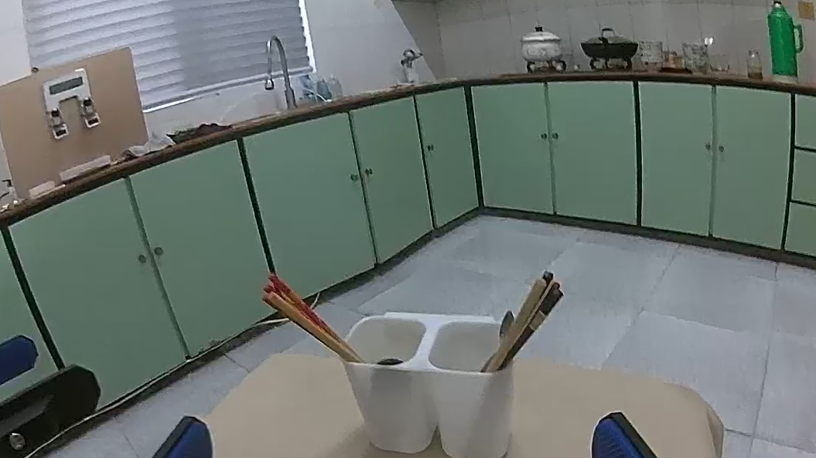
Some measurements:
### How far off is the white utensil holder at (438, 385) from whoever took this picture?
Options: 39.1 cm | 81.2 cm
39.1 cm

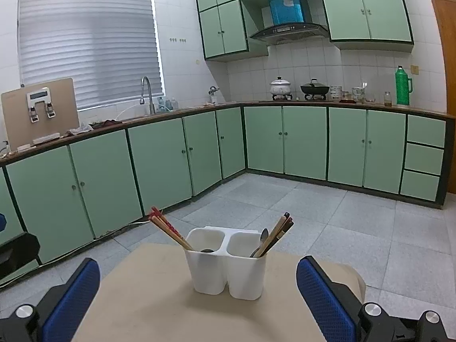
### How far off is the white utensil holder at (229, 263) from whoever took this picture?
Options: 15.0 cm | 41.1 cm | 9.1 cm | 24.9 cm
41.1 cm

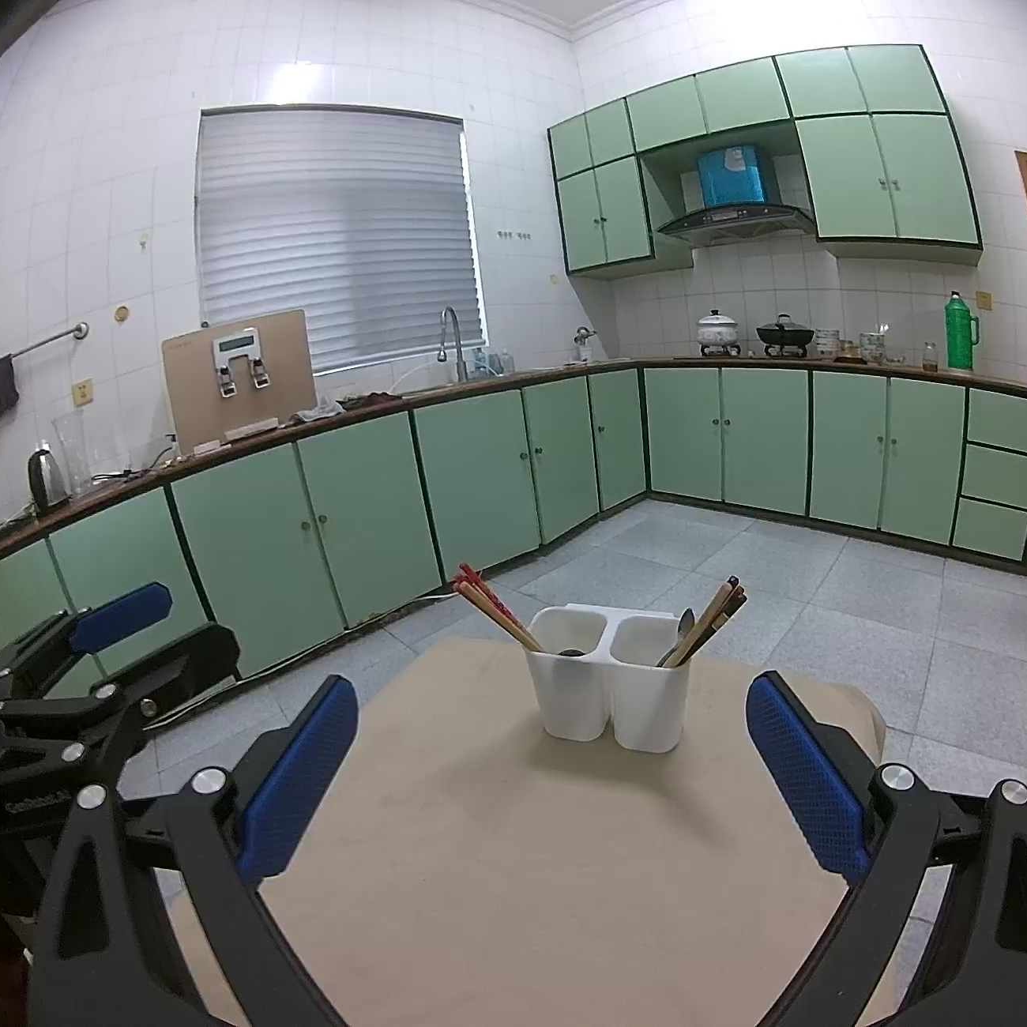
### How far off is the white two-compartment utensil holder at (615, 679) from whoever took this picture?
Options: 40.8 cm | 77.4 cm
40.8 cm

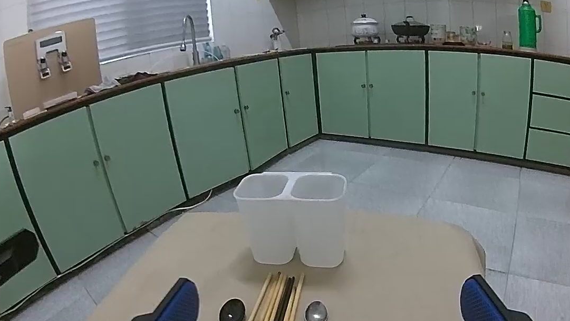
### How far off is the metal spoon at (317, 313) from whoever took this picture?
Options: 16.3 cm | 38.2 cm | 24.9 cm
38.2 cm

